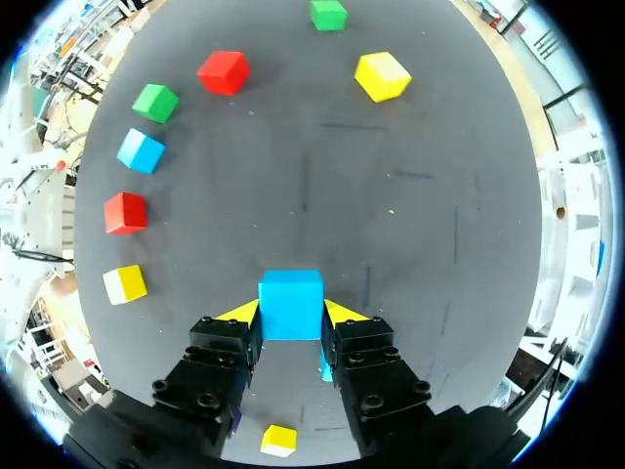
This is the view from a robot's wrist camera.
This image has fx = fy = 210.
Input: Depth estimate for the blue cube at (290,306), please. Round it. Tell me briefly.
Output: It's about 9 centimetres away.
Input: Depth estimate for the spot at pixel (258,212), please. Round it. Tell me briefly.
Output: It's about 15 centimetres away.
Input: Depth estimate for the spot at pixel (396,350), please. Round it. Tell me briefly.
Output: It's about 6 centimetres away.
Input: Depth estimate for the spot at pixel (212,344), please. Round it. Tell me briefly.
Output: It's about 6 centimetres away.
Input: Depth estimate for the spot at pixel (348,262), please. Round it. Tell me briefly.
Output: It's about 14 centimetres away.
